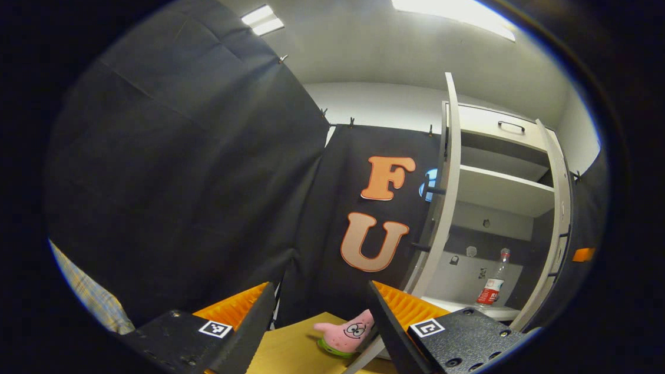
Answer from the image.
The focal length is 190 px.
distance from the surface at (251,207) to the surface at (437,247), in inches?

about 28.1 inches

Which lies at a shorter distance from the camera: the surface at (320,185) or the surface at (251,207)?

the surface at (251,207)

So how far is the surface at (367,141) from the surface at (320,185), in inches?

about 16.9 inches

